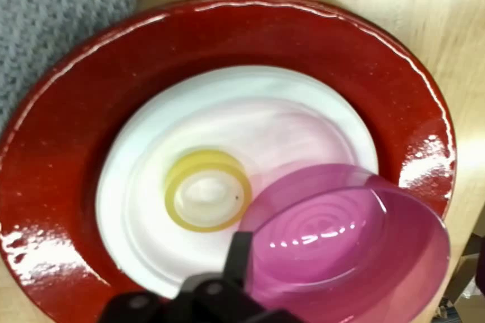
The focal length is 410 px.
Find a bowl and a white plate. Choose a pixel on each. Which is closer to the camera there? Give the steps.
Bowl: pixel (344, 258), depth ≈ 26.3 cm
White plate: pixel (262, 83), depth ≈ 18.9 cm
Depths: 18.9 < 26.3
Closer: white plate
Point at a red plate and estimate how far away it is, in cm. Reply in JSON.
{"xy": [57, 152], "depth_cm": 19.3}
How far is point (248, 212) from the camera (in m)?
0.231
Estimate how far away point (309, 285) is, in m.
0.263
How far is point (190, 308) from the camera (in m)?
0.111
